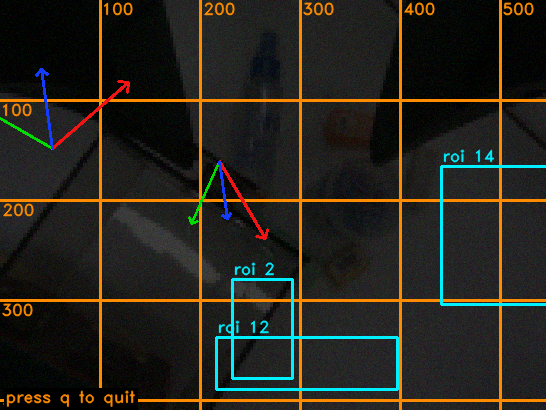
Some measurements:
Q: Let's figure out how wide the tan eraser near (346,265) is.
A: 2.4 centimetres
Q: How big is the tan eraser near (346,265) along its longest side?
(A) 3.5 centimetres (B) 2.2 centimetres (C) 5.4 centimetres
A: (A)
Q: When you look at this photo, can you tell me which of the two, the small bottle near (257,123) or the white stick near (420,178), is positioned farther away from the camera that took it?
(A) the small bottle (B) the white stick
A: (B)
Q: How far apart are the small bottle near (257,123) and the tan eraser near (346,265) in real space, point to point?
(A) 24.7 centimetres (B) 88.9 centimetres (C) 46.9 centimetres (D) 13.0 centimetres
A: (D)
